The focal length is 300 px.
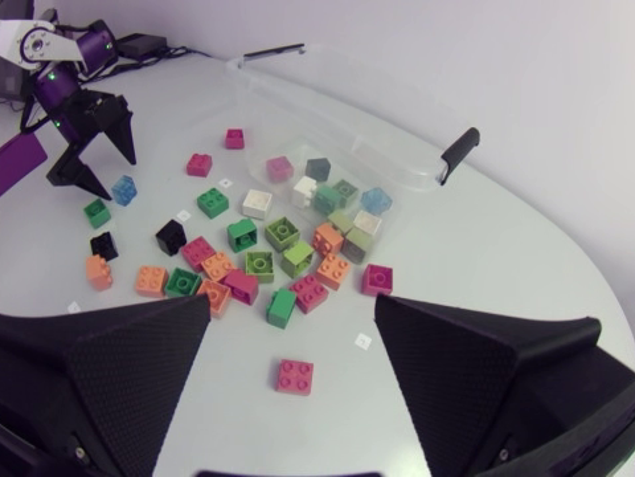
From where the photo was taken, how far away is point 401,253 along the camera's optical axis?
0.400 m

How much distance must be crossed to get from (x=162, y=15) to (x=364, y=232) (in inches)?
41.06

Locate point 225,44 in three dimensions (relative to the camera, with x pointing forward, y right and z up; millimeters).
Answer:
(708, -258, 558)

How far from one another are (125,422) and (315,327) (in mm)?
280

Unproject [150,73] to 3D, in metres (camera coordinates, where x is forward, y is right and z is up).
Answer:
(0.667, -0.472, 0.468)

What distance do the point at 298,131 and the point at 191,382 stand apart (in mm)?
281

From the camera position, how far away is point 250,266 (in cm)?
34.0

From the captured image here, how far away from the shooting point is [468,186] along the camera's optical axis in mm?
524

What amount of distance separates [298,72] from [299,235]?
9.66 inches

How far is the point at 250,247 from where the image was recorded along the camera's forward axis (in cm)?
37.1

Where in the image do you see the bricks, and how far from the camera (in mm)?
[261, 266], 342 mm

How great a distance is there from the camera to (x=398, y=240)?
1.357ft

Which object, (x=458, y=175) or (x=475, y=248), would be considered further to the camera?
(x=458, y=175)

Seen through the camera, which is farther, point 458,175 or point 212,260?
point 458,175

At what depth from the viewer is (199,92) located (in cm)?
60.8

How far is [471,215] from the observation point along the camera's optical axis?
0.475 m

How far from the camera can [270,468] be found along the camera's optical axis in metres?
0.221
